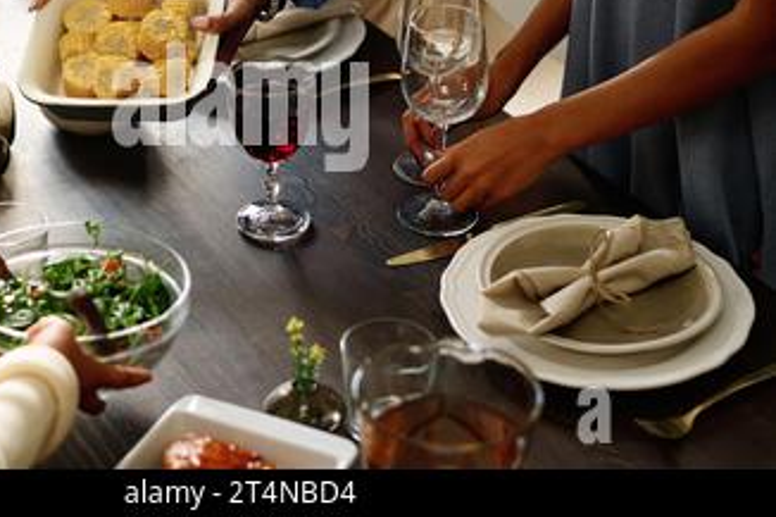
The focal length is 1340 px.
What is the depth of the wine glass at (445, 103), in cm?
158.0
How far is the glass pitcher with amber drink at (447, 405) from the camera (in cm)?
107.0
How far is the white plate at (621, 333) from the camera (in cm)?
128.2
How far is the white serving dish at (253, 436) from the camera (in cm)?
110.6
